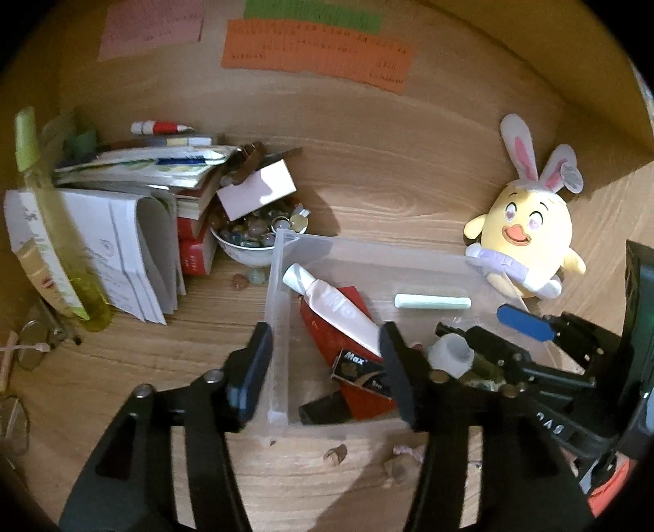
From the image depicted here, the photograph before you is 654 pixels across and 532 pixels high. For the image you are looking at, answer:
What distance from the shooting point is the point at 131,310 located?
19.1 centimetres

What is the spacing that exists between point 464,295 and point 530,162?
0.237m

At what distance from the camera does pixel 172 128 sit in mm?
209

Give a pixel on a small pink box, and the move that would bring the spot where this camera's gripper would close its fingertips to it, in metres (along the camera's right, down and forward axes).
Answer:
(256, 190), offset (-0.067, -0.105, 0.096)

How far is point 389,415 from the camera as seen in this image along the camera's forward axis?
15.2 centimetres

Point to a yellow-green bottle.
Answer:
(53, 221)

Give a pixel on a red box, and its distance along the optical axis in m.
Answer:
[327, 332], 0.199 m

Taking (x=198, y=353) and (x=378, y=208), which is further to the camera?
(x=378, y=208)

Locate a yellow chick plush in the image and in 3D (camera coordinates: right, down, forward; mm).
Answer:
(527,233), at (276, -42, 261)

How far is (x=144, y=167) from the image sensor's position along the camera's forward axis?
149 millimetres

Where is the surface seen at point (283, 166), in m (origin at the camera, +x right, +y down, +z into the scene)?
(-0.041, -0.093, 0.223)

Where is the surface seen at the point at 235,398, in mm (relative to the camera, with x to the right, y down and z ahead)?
(-30, 44, 70)

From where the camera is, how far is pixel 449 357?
0.184 meters

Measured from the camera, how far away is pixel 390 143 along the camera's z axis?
0.286m

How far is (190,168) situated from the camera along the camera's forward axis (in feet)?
0.518

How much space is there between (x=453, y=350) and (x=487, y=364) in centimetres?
4.8

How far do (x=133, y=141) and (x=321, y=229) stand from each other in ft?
0.936

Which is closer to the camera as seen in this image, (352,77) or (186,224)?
(186,224)

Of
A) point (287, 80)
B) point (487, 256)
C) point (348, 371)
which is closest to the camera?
point (348, 371)

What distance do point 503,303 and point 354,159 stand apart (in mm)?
254

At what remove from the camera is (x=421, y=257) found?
24.1 centimetres

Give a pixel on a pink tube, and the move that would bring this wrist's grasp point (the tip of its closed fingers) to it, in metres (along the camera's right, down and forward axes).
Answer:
(339, 311), offset (0.011, 0.004, 0.076)

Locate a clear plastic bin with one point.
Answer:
[370, 248]
